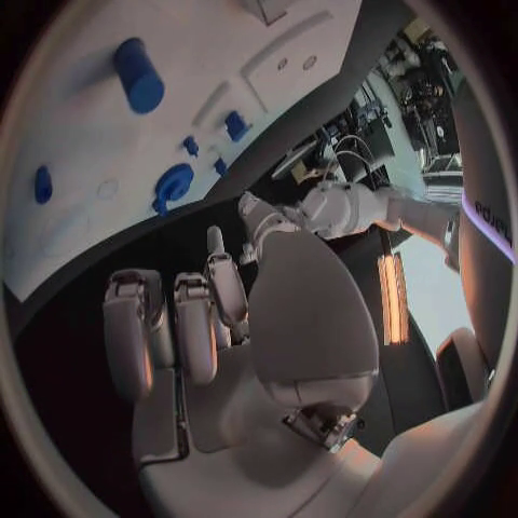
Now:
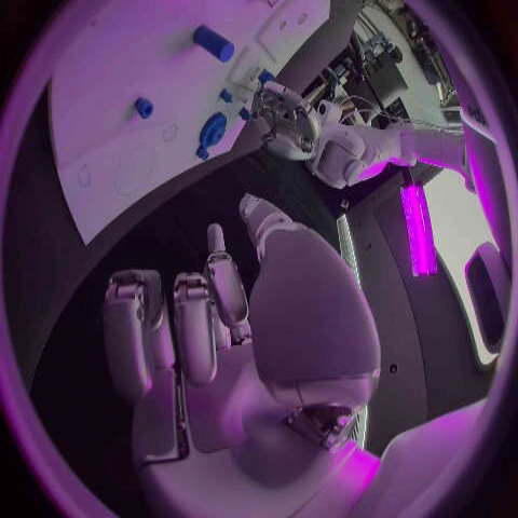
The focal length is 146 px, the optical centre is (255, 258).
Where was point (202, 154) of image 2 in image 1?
[158, 208]
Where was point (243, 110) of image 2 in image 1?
[219, 162]
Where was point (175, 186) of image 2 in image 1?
[129, 235]
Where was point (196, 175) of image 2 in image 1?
[158, 222]
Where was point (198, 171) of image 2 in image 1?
[159, 219]
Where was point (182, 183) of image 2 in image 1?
[139, 232]
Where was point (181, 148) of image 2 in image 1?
[130, 202]
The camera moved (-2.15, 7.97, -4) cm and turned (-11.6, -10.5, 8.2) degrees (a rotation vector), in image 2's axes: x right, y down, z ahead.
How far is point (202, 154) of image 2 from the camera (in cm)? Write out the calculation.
Same point in image 1: (158, 208)
Lens distortion: too large to triangulate
Depth: about 24.8 cm
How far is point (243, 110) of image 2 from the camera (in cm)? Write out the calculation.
Same point in image 1: (219, 162)
Lens distortion: too large to triangulate
Depth: about 25.6 cm
